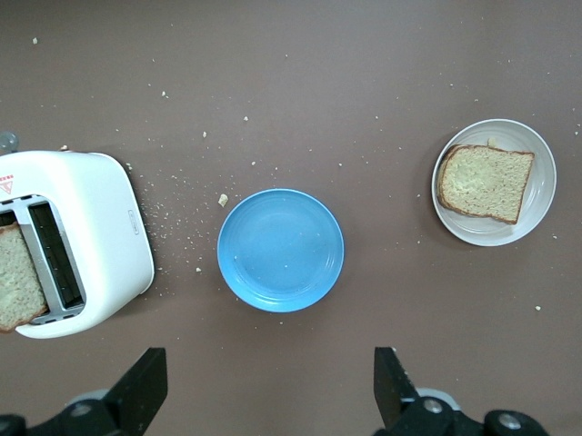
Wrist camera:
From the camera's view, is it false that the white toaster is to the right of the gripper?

yes

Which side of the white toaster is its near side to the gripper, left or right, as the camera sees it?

right

